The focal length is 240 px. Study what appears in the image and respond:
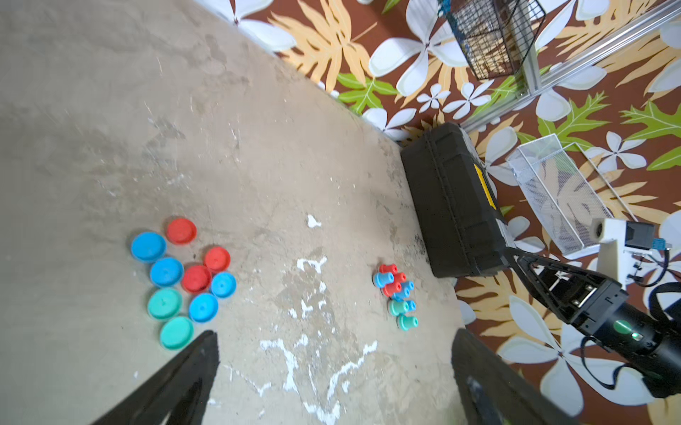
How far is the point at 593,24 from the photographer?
0.58m

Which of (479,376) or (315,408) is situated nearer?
(479,376)

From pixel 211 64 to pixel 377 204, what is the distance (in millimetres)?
402

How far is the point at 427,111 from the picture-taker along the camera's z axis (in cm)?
75.3

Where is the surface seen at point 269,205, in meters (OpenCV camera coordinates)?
(-0.097, -0.004, 0.342)

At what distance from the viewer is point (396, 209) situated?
627 millimetres

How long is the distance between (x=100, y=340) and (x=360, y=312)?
1.035 ft

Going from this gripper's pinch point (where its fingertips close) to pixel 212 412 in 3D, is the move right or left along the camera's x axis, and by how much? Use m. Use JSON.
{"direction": "left", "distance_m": 0.114}

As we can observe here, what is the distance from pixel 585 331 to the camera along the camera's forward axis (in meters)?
0.28

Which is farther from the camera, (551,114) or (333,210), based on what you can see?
(551,114)

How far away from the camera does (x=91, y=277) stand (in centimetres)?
19.2

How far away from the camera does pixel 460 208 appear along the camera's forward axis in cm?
61.9

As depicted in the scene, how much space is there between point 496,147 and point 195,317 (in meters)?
0.90

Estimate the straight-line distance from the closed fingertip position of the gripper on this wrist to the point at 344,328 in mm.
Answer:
293

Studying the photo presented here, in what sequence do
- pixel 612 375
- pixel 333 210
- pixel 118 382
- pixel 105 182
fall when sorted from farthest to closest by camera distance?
pixel 612 375
pixel 333 210
pixel 105 182
pixel 118 382

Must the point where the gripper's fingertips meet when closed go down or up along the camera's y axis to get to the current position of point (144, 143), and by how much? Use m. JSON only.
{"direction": "up", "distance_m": 0.115}

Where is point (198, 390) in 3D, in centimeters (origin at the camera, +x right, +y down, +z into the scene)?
(-4.8, 5.9, 8.3)

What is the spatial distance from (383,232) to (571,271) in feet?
1.02

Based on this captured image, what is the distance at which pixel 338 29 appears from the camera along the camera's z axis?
19.54 inches

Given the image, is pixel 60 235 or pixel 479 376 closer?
pixel 479 376

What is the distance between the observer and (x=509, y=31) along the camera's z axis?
0.53 meters

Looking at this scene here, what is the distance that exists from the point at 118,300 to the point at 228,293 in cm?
8.9

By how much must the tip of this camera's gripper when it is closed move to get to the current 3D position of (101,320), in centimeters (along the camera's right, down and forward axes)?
(-18.7, 3.3, 9.3)

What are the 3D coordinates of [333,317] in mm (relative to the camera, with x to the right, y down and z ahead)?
(-5, 152, 355)

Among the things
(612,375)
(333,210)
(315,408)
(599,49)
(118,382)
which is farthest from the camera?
(599,49)

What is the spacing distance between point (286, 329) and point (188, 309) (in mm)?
116

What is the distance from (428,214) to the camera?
26.91 inches
